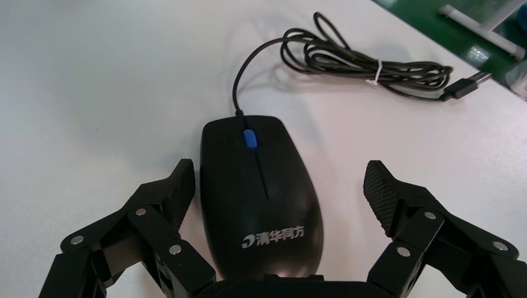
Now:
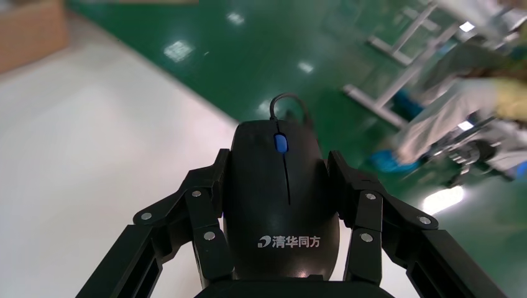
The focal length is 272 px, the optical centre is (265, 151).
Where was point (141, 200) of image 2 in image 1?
[246, 51]
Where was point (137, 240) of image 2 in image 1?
on the gripper
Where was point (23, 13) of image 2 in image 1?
out of view
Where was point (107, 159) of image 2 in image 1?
[209, 12]
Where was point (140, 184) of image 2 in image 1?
[244, 37]
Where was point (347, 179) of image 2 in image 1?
on the gripper
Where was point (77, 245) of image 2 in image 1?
[193, 81]
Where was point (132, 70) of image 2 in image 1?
out of view
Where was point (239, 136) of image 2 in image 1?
on the gripper
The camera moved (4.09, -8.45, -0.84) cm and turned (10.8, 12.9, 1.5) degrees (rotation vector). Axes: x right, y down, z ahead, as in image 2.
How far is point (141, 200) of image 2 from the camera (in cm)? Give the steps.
Match in image 1: (246, 51)
Lens distortion: small
With the camera's turn undone = (246, 51) rotated by (-10.8, -12.9, -1.5) degrees = (183, 105)
Shift in y = 105 - 200 = -95 px
Pixels from centre = 105 - 151 = -46 px
Depth = (focal length * move down - pixels from centre * move ahead) / shift = (272 * (-8.45) - (-46) * (-0.84)) / (-95) = (-2298.4 - 38.64) / (-95) = -2337.04 / (-95) = 24.6 cm
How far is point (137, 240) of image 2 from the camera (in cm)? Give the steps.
Match in image 1: it moves with the camera, so can't triangulate
Depth by eye: about 8.7 cm
